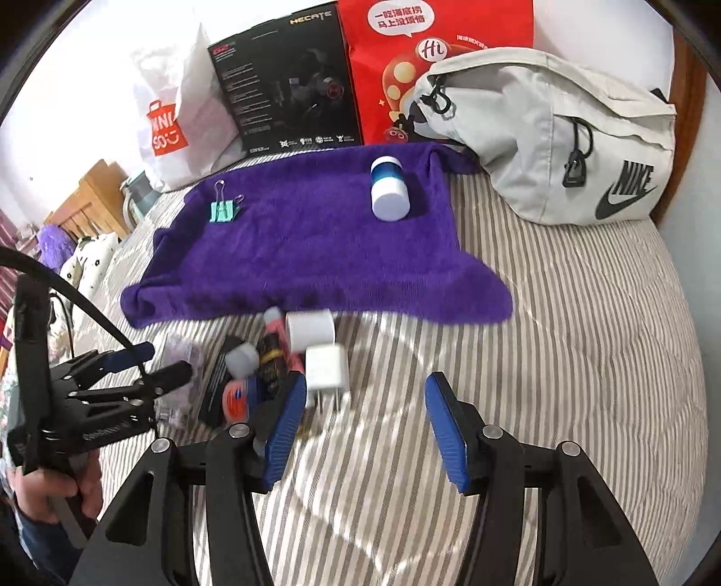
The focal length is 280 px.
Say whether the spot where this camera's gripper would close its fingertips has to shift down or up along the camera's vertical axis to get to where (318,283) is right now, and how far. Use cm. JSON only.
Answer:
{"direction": "up", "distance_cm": 5.3}

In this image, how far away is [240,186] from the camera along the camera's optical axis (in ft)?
1.085

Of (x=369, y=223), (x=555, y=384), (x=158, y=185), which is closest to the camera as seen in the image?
(x=555, y=384)

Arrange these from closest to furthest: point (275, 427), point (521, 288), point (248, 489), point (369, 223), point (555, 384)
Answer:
point (248, 489) < point (275, 427) < point (555, 384) < point (521, 288) < point (369, 223)

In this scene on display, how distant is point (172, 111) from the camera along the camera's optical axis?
0.862ft

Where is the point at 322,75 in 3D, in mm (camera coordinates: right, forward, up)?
(-59, 272, 309)

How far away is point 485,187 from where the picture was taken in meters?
0.285

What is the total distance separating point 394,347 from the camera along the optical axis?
20.1 cm

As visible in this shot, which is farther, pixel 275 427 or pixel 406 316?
pixel 406 316

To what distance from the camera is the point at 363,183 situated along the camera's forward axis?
30.3 cm

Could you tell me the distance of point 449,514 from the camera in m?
0.134

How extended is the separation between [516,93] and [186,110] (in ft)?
1.420

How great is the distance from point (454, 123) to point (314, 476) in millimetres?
316

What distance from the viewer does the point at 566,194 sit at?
19.4 centimetres

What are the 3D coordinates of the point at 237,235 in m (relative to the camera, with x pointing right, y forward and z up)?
(-0.151, 0.292, 0.084)

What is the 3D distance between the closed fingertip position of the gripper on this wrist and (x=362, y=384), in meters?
0.064

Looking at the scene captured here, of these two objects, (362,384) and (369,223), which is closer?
(362,384)

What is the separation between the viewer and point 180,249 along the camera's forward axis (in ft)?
0.941

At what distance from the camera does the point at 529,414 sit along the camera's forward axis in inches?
6.24

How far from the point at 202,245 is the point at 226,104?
251 millimetres

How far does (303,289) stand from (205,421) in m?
0.131

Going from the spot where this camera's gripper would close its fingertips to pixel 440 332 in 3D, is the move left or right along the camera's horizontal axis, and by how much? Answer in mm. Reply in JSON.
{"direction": "right", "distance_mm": 54}

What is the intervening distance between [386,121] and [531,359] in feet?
1.065

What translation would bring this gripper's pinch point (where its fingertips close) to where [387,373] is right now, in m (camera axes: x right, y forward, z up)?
(0.014, 0.063, -0.010)

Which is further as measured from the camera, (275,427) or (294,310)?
(294,310)

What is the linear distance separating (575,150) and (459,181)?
0.153m

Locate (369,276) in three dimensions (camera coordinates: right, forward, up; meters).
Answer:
(0.002, 0.190, 0.021)
